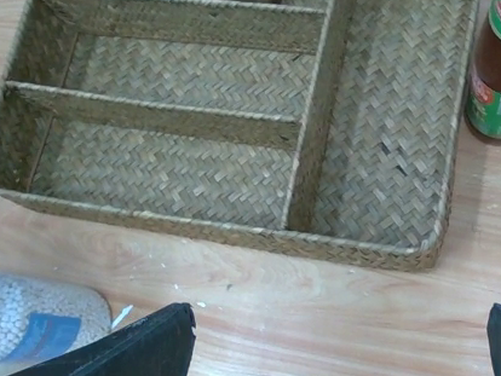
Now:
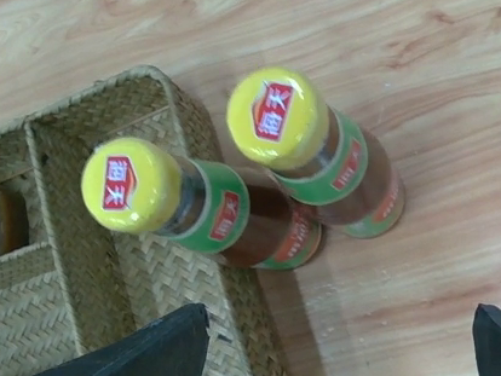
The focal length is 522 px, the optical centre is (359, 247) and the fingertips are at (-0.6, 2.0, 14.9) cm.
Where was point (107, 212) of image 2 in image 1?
out of view
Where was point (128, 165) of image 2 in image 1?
out of view
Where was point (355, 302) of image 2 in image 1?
out of view
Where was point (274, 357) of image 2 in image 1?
[441, 206]
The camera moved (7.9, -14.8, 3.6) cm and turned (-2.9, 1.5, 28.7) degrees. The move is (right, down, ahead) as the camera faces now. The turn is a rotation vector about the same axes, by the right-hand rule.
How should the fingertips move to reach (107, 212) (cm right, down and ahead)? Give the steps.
In image 1: out of view, so can't triangulate
Estimated depth ≈ 17.6 cm
Right of the camera = (x - centre x) · depth / focal length = (107 - 359) · 17.6 / 522 = -8.5 cm
Down from the camera = (y - centre y) · depth / focal length = (212 - 247) · 17.6 / 522 = -1.2 cm
Offset = (right, down, depth) - fingertips = (-8.5, -1.2, 17.6) - (-0.6, 2.0, 14.9) = (-7.9, -3.2, 2.7) cm
Would the fingertips close on that exact spot? no
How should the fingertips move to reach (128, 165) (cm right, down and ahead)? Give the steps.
In image 1: out of view, so can't triangulate
Estimated depth ≈ 17.6 cm
Right of the camera = (x - centre x) · depth / focal length = (128 - 359) · 17.6 / 522 = -7.8 cm
Down from the camera = (y - centre y) · depth / focal length = (165 - 247) · 17.6 / 522 = -2.8 cm
Offset = (right, down, depth) - fingertips = (-7.8, -2.8, 17.6) - (-0.6, 2.0, 14.9) = (-7.2, -4.8, 2.7) cm
Would the fingertips close on that exact spot? no
